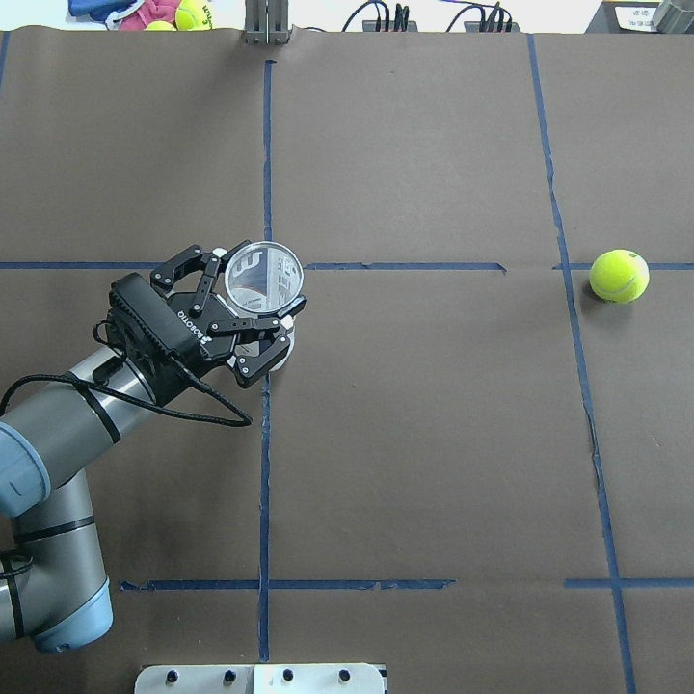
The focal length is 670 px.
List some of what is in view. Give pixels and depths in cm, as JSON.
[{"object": "pink and blue toy pile", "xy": [118, 15], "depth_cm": 116.6}, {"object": "aluminium frame post", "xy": [265, 20], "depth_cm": 99.0}, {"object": "yellow ball among toys", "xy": [191, 15], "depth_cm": 111.5}]
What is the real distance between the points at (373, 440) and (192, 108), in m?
0.548
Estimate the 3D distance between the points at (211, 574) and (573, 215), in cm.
67.3
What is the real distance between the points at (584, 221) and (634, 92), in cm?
24.4
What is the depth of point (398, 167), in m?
0.954
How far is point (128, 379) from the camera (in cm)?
56.7
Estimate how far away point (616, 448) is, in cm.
81.6
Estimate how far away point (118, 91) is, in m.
0.991
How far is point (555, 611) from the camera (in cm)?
75.0
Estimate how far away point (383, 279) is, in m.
0.892
